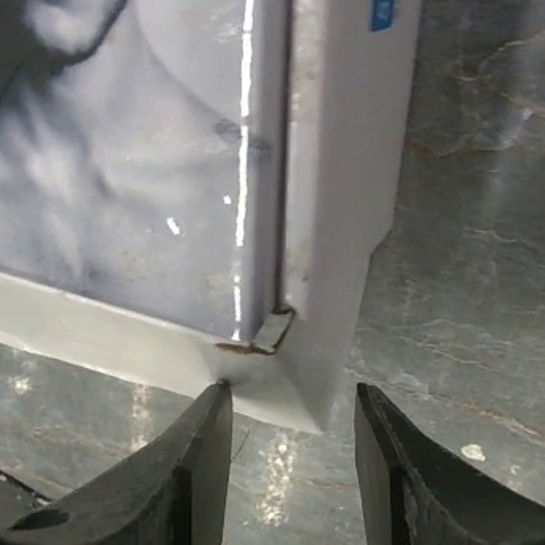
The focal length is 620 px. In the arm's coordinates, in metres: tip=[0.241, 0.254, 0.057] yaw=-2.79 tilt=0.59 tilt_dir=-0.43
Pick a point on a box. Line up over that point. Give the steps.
Box: at (106, 152)
Going straight down, the gripper lands at: (293, 398)
Gap right in the image ≈ -0.023 m
Gap up in the image ≈ 0.062 m
Image right, in the arm's axes = (cos(yaw), sin(yaw)) = (cos(-2.79), sin(-2.79)) = (-0.939, -0.344)
Image up, in the arm's axes = (-sin(yaw), cos(yaw)) = (0.344, -0.939)
Move = gap right * image right + gap up * image up = -0.023 * (-0.939, -0.344) + 0.062 * (0.344, -0.939) = (0.043, -0.050) m
Goal = tip + move = (0.241, 0.254) + (0.043, -0.050) = (0.284, 0.204) m
Distance to move = sqrt(0.043^2 + (-0.050)^2) = 0.066 m
Lined up before moving (within 0.02 m)? 0.066 >= 0.02, so no
